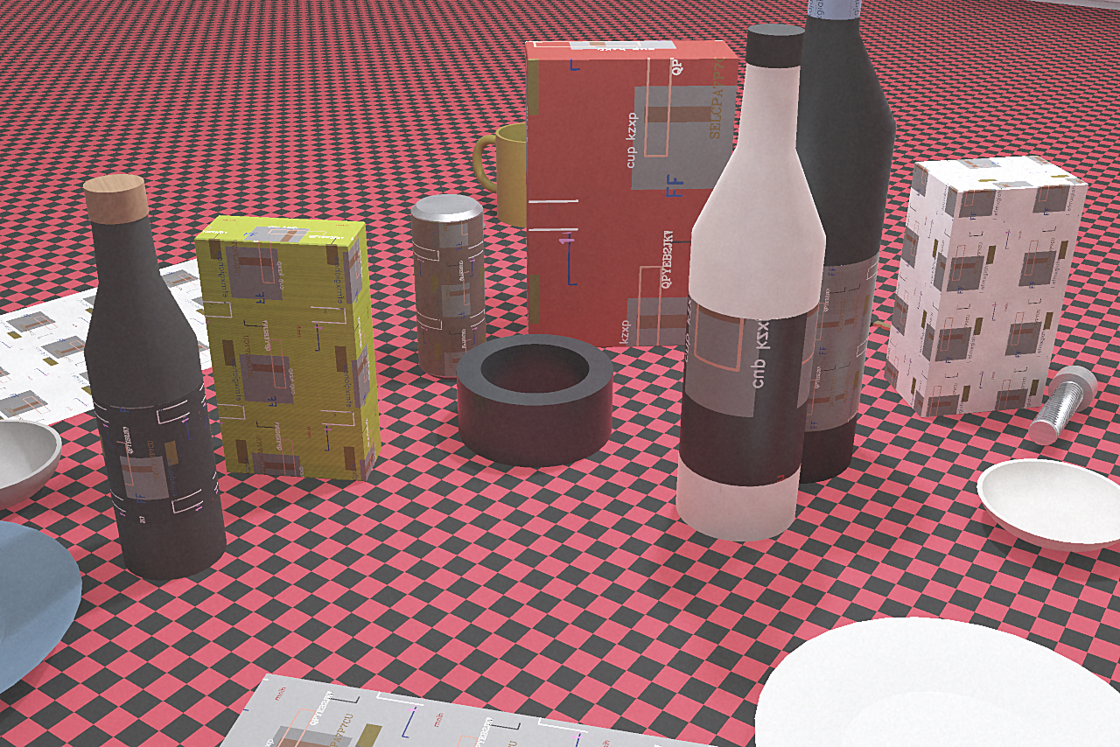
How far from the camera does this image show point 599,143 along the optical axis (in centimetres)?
90.6

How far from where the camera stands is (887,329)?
1.016m

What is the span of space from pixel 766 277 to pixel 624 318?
31.5 cm

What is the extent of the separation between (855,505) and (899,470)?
0.058 m

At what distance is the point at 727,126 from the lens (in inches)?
35.67

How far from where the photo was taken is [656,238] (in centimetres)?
94.4

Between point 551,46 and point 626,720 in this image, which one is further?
point 551,46

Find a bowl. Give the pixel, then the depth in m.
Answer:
[1053, 504], 0.777 m

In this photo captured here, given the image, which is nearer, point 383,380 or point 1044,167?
point 1044,167

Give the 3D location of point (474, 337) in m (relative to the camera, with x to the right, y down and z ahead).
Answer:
(-0.065, -0.028, 0.920)

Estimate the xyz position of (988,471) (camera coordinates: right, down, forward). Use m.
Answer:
(0.275, 0.063, 0.778)

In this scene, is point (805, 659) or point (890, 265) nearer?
point (805, 659)

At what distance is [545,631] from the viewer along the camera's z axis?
668 mm

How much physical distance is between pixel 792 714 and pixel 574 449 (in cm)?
27.7

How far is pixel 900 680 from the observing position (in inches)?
24.60

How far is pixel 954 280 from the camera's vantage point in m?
0.835

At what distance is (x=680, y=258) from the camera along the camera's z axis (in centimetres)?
95.3

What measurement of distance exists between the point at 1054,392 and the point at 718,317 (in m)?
0.332
